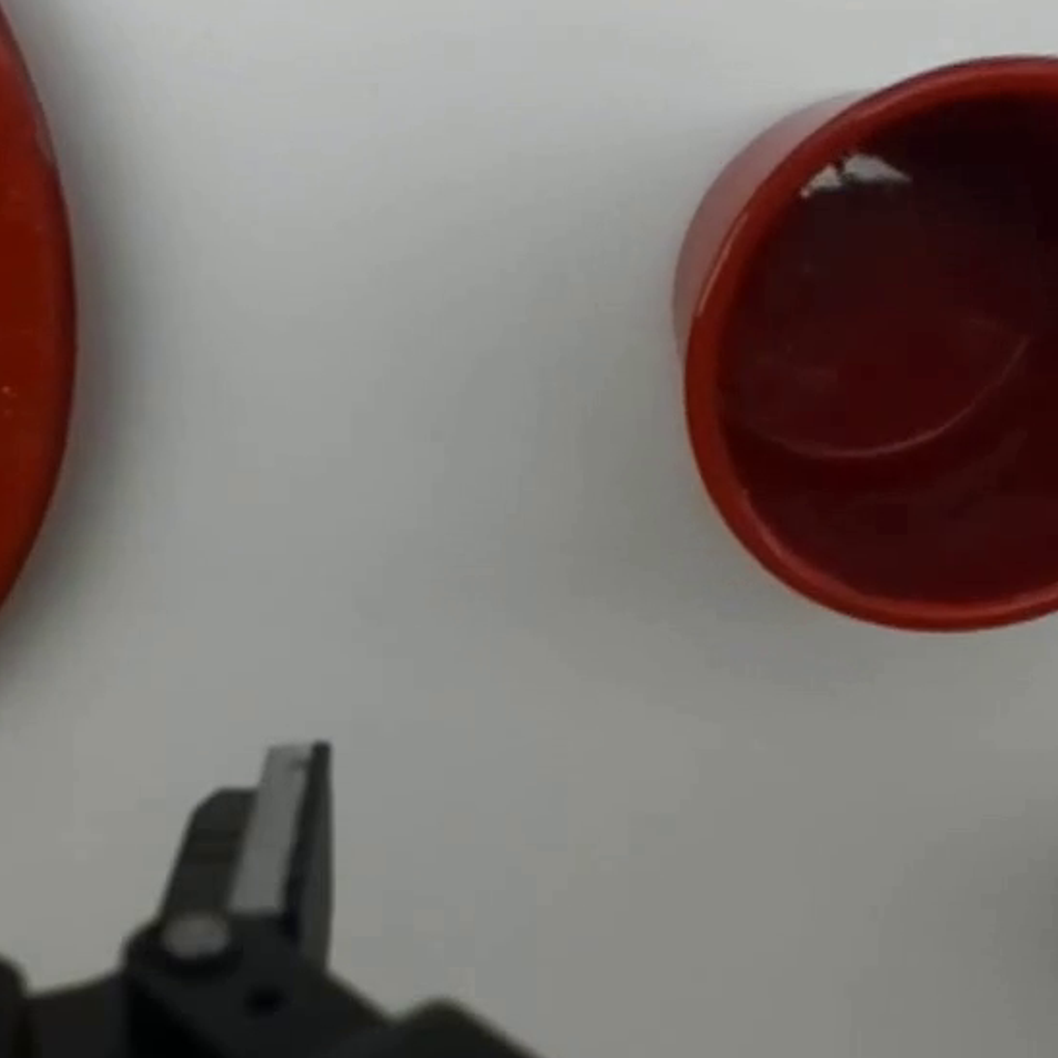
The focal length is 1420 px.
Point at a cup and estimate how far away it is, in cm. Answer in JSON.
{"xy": [979, 259], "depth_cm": 30.8}
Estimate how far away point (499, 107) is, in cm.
30.1
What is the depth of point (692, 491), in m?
0.33
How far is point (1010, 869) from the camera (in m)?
0.37
